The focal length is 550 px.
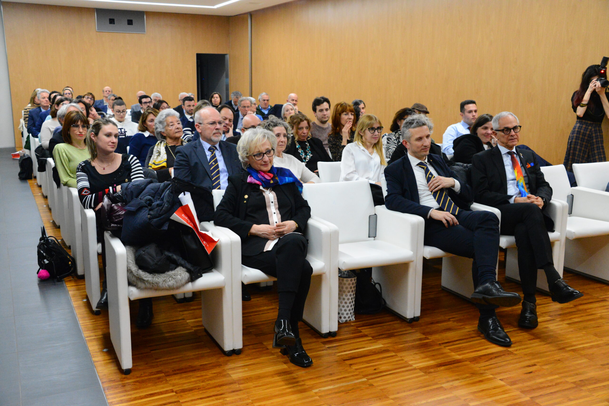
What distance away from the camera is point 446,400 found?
2.66 meters

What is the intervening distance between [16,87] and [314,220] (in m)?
12.9

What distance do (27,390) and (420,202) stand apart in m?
2.63

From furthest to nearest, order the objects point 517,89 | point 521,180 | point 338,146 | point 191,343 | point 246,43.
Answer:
1. point 246,43
2. point 517,89
3. point 338,146
4. point 521,180
5. point 191,343

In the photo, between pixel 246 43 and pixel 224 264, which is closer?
pixel 224 264

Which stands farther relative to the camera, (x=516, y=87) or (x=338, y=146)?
(x=516, y=87)

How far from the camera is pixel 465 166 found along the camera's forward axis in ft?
14.3

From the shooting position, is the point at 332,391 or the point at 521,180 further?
the point at 521,180

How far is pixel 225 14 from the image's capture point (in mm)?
15156

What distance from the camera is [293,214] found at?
3.45 metres

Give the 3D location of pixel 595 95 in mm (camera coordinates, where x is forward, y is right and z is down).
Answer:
(6148, 3256, -1199)

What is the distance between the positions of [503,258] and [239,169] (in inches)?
102

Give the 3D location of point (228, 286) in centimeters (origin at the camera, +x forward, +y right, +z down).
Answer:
(306, -42, 46)

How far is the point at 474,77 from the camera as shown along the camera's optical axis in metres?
7.97

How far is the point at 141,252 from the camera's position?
292 cm

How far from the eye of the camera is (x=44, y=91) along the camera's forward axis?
9305 mm

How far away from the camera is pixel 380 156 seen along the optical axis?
4.73m

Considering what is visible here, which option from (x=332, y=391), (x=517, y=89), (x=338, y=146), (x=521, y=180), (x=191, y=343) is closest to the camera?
(x=332, y=391)

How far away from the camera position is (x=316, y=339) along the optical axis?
3355 millimetres

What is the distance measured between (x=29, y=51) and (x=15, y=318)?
1201 centimetres

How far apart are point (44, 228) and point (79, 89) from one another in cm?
1093

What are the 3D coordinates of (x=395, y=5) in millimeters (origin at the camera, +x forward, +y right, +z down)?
(9430, 1560, -3397)

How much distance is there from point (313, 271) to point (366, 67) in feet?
25.6
